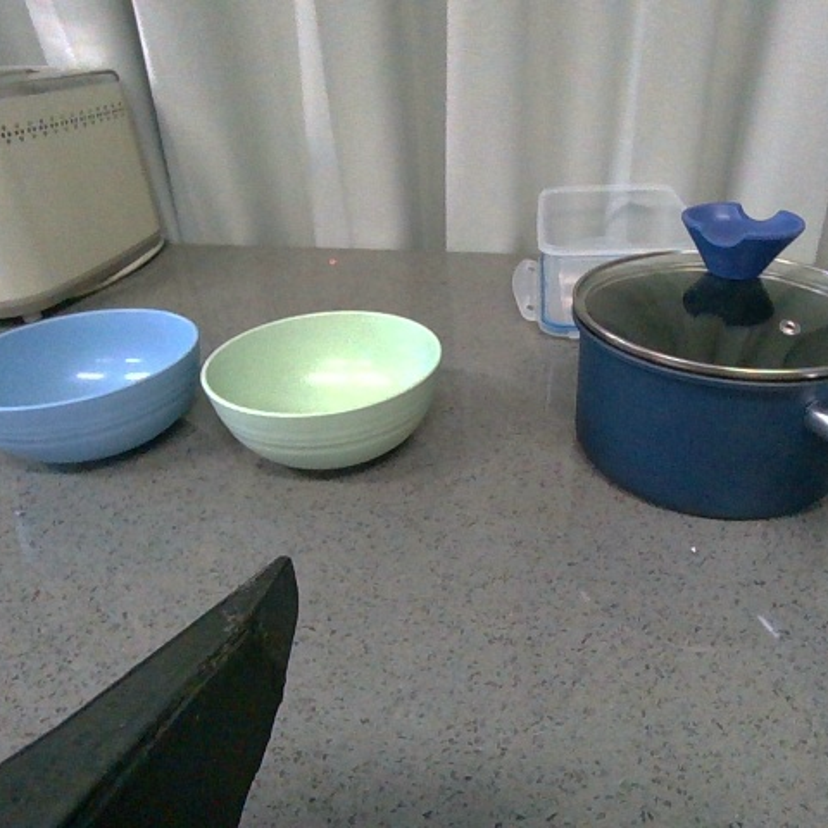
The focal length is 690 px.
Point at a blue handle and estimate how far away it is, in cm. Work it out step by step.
Location: (737, 245)
Opposite edges: (694, 240), (792, 240)
Apparent span = 792 - 694 = 98 px
True span ≈ 4.7 cm
Depth = focal length × true span / apparent span = 690 × 4.7 / 98 = 33.1 cm
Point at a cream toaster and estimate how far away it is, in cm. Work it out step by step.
Location: (57, 219)
Opposite edges: (60, 71), (60, 301)
Apparent span = 301 - 71 = 230 px
True span ≈ 19.7 cm
Depth = focal length × true span / apparent span = 690 × 19.7 / 230 = 59.1 cm
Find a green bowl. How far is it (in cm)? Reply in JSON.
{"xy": [314, 388], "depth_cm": 43.8}
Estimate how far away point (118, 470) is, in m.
0.391
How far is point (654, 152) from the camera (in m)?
0.678
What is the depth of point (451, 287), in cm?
64.9
